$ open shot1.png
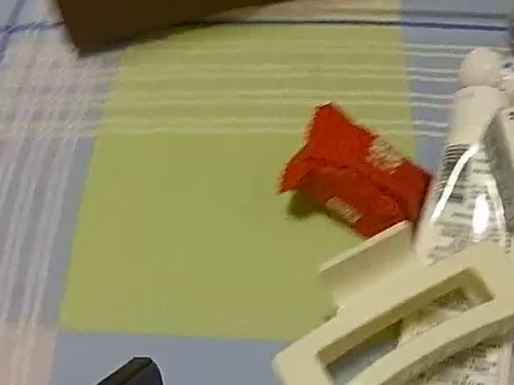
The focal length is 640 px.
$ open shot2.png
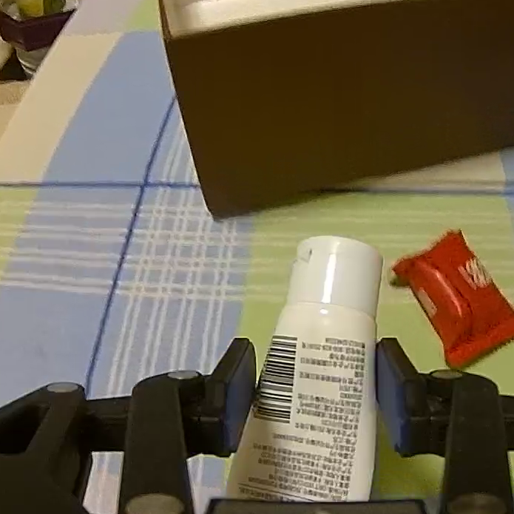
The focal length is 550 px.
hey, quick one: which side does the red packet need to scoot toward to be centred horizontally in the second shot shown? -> left
